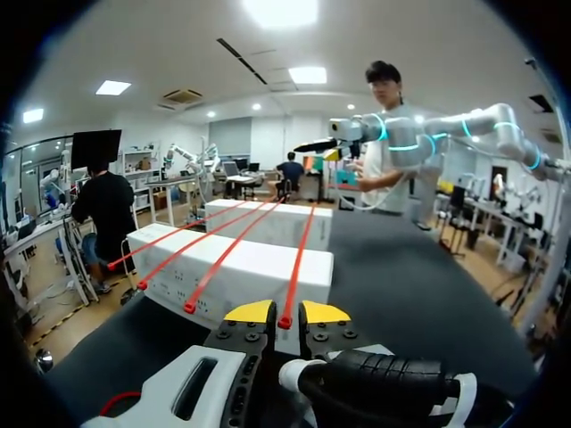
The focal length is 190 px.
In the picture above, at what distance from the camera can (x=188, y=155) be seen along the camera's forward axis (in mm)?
2382

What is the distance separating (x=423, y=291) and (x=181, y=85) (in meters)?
4.085

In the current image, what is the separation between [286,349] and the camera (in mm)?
177

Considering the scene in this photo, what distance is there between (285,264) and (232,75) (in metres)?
3.579

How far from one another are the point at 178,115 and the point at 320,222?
544.3cm

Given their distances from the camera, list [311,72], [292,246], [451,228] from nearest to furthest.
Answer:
1. [292,246]
2. [311,72]
3. [451,228]

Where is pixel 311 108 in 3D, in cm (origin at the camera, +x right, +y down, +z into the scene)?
(56.0, -286.4, 418.7)

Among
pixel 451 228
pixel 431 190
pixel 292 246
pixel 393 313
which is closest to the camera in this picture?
pixel 393 313

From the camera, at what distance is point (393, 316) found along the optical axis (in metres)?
0.229

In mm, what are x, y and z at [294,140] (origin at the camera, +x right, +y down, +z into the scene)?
(138, -2187, 4825)

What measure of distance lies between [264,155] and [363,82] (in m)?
3.379

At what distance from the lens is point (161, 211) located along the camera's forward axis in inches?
137.39

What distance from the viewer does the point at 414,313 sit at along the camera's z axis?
0.226m

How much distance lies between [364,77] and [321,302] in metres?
3.615

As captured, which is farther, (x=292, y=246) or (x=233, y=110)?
(x=233, y=110)

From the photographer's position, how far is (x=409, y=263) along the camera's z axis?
384 millimetres

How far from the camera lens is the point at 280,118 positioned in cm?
475.5

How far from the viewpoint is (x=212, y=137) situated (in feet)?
17.283

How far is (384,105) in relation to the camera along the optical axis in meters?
0.733

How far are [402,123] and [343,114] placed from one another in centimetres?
490.7

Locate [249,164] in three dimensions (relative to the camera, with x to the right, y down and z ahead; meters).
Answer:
(-1.175, -1.638, 5.255)

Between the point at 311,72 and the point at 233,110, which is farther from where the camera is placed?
the point at 233,110

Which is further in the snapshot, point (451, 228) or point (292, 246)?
point (451, 228)
